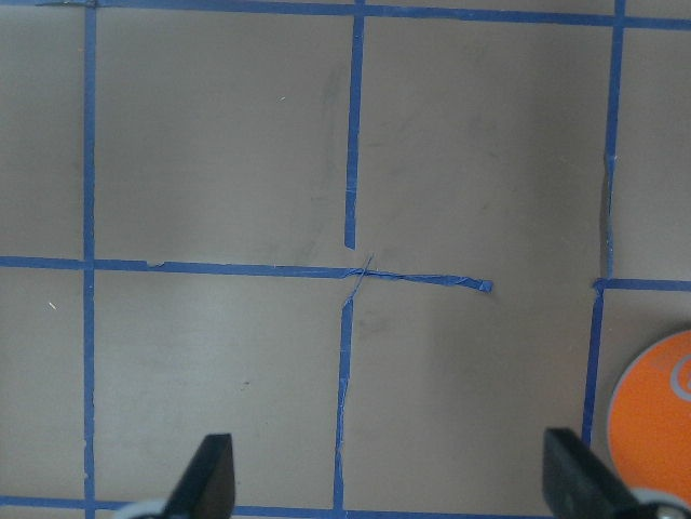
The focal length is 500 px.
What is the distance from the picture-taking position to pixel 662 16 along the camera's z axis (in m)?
0.455

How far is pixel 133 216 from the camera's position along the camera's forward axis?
469 mm

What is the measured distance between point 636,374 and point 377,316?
247 mm

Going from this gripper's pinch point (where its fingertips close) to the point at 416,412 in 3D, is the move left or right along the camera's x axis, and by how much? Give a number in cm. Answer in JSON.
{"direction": "right", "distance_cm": 5.5}

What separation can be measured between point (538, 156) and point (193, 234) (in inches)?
12.97

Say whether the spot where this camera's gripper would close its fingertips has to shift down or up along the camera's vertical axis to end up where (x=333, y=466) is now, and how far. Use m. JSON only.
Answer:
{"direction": "down", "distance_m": 0.143}

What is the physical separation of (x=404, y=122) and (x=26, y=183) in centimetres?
35.6

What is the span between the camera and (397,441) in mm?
489

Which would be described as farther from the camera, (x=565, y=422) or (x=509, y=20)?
(x=565, y=422)

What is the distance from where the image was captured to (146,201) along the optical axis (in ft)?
1.533

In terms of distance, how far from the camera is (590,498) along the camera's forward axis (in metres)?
0.117

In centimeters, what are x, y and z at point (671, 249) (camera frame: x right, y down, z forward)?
(30.7, -1.1, 47.4)

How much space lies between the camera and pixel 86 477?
0.491 metres

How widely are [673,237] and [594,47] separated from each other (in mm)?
193

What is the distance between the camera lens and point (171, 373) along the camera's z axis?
1.582 feet

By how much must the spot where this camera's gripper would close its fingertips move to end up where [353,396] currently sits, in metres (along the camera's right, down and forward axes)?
(-0.006, 0.073, 0.324)

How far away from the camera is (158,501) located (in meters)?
0.493

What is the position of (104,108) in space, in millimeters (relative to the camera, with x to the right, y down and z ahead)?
(-223, -140, 460)

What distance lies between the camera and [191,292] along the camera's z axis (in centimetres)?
47.5

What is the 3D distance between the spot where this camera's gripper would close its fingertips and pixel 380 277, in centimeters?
31.8

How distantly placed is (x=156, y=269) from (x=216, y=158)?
0.392ft

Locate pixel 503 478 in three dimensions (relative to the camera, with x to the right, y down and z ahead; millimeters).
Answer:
(154, 214, 492)

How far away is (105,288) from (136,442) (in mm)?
154
